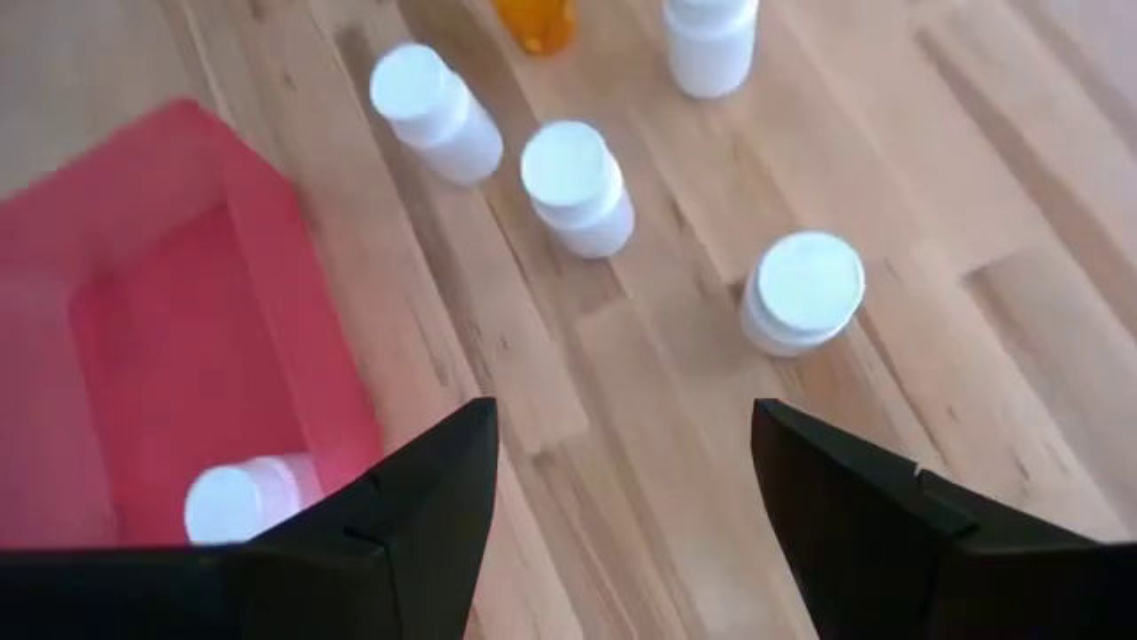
**Question:** Suppose the white-capped bottle at pixel (423, 100) is rotated so it points at the white cap at pixel (811, 269). Does it then point right or left in the camera's view?
**Answer:** right

**Question:** If this image were displayed mirrored, would the white cap at pixel (811, 269) show up on the left or right half?
**Answer:** left

